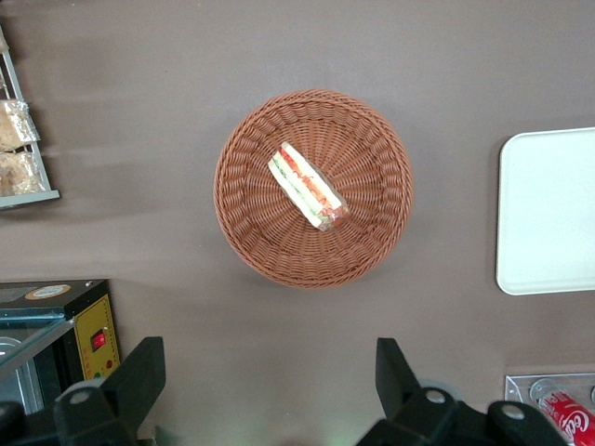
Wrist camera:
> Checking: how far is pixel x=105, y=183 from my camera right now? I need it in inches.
23.2 inches
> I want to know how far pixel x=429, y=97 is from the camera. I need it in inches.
21.6 inches
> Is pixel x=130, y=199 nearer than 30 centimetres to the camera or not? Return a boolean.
false
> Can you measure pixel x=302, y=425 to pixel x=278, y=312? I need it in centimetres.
23.1 centimetres
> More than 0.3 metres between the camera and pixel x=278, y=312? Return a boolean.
true
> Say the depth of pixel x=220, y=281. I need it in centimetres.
61.9 centimetres
